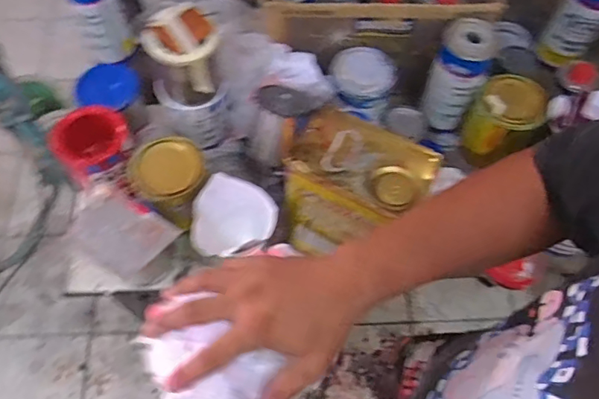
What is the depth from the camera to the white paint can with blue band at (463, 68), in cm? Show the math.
Edges: (479, 18), (436, 130)
True size across the line of sight ~ 19.8 cm
Apparent size = sqrt((479 - 436)**2 + (130 - 18)**2) = 120 px
Focal length ~ 520 px
Distance = focal length * true size / apparent size = 520 * 19.8 / 120 = 85.8 cm
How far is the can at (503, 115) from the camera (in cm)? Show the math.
Edges: (498, 74), (498, 160)
True size across the line of sight ~ 14.5 cm
Apparent size = 160 - 74 = 86 px
Distance = focal length * true size / apparent size = 520 * 14.5 / 86 = 87.7 cm
